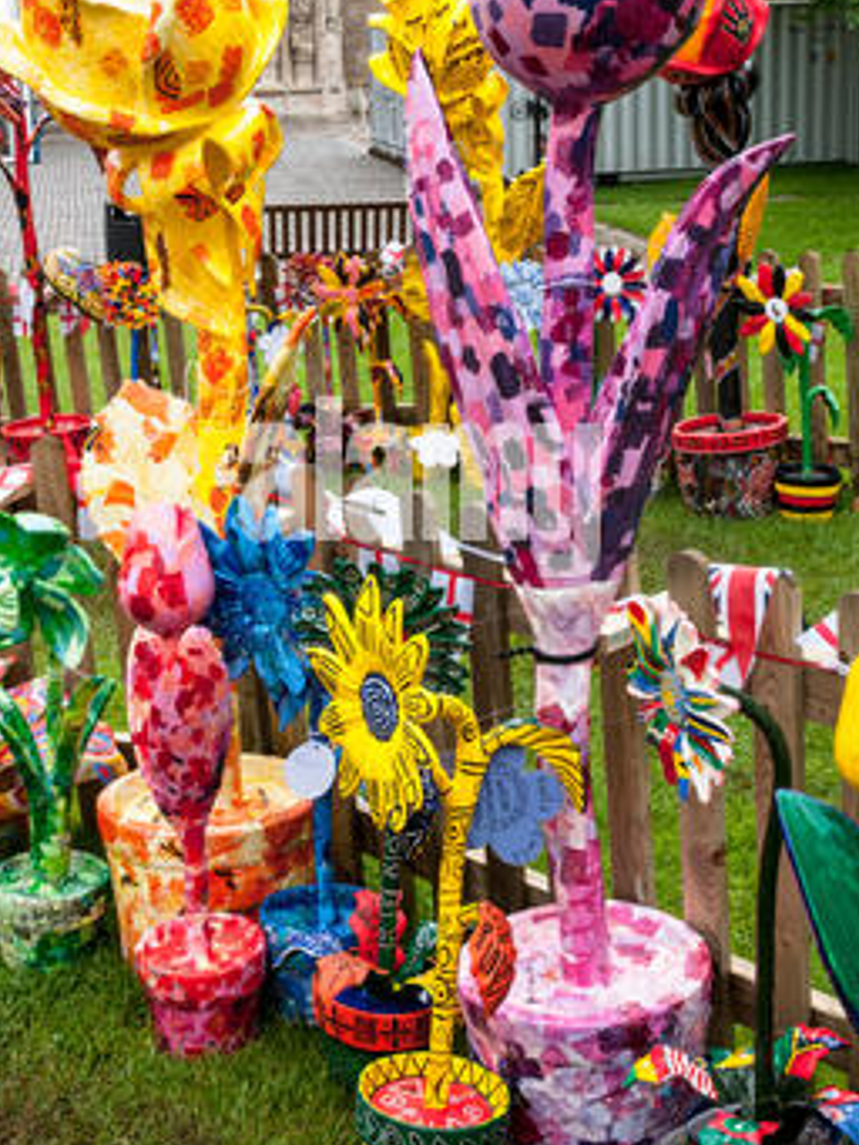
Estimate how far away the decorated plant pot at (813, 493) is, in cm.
610.5
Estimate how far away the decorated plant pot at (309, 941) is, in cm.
307.6
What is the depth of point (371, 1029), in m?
2.732
